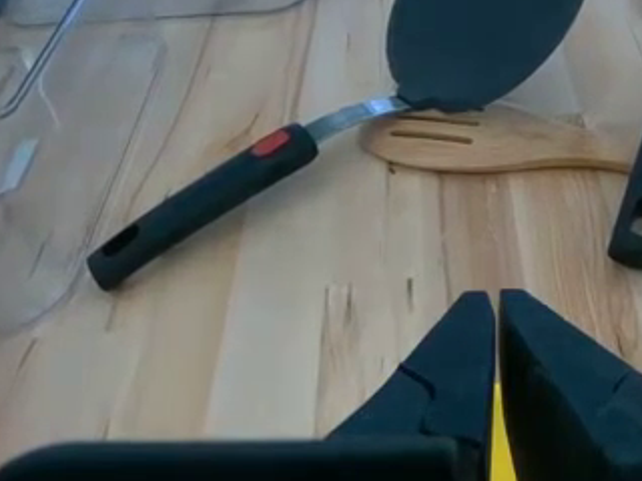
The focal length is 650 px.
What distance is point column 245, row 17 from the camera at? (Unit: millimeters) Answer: About 454 mm.
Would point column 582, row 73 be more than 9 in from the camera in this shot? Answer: Yep.
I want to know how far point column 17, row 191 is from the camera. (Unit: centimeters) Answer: About 38.4 cm.
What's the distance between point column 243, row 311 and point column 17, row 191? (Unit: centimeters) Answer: About 16.6 cm.
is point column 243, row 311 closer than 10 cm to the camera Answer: Nope.
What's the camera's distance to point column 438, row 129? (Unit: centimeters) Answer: About 33.1 cm.
